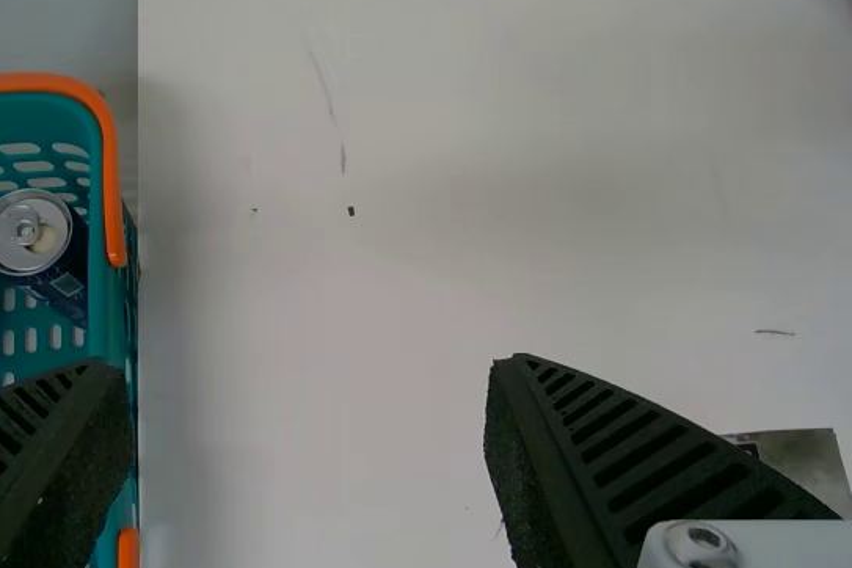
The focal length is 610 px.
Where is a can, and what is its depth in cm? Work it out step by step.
Position in the image: (30, 234)
Edges: (23, 289), (73, 211)
Apparent size = sqrt((73 - 23)^2 + (289 - 211)^2) = 93 px
True size ≈ 5.4 cm
Distance = focal length * true size / apparent size = 610 * 5.4 / 93 = 35.4 cm
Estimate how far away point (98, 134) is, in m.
0.315
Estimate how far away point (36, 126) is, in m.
0.361
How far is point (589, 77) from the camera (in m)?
0.396
